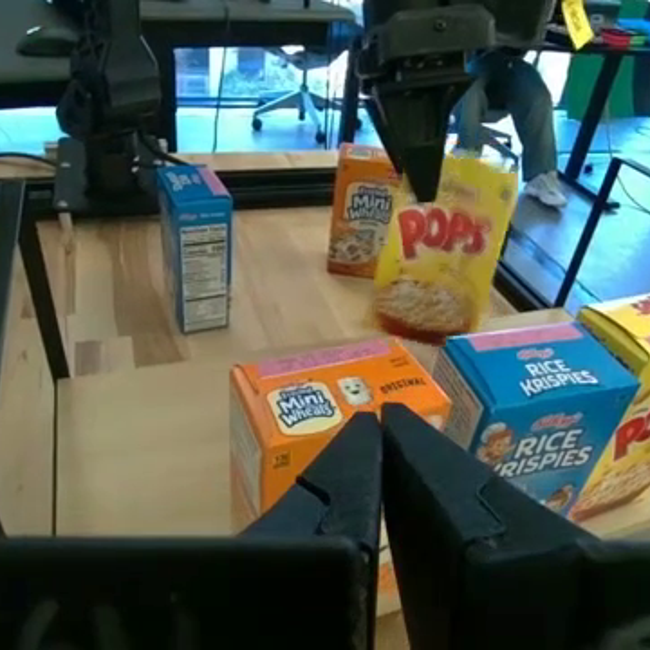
Input: I'm wondering how far the orange cereal box at x=365, y=174 is from the blue box at x=194, y=192. No need to be exact.
Output: 17 centimetres
Input: What's the actual width across the blue box at x=194, y=192? No need to be exact.
Output: 5 centimetres
Input: The blue box at x=194, y=192 — real length? No need to be exact.
Output: 13 centimetres
